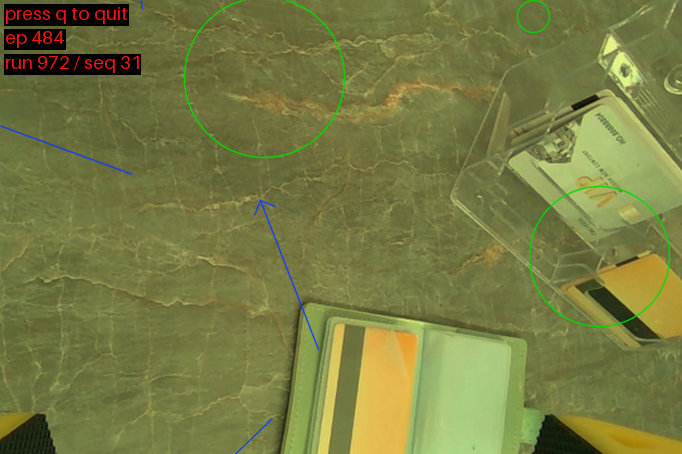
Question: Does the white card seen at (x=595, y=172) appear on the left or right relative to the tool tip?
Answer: Right

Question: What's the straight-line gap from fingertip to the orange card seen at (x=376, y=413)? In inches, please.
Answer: 6.8 in

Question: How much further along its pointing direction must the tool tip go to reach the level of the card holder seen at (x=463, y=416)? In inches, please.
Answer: 5.6 in

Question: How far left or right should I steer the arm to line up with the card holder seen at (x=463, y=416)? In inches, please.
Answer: 3.8 in right

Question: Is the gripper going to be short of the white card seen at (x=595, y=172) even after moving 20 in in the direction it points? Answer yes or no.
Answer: No

